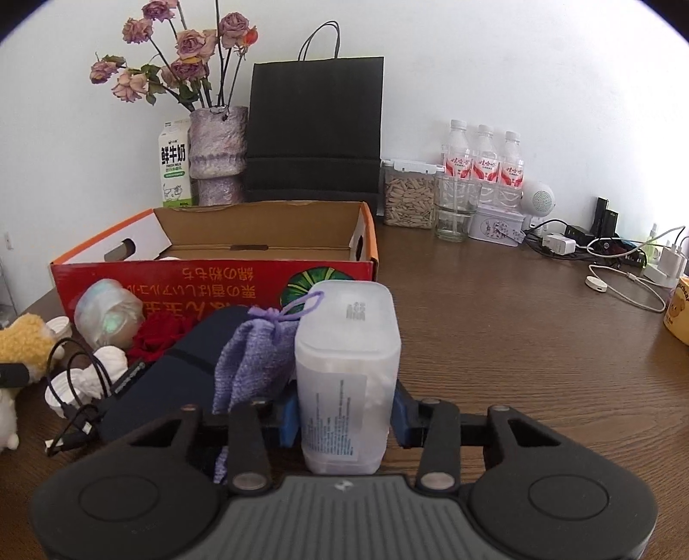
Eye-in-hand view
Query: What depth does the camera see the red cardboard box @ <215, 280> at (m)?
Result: around 0.227 m
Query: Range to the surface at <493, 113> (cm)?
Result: around 53.8 cm
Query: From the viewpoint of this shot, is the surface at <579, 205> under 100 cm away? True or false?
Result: true
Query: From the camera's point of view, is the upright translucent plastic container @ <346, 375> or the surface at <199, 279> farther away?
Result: the surface at <199, 279>
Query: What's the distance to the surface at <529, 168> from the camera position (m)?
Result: around 0.583 m
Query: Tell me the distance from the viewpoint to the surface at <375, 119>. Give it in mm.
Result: around 483 mm
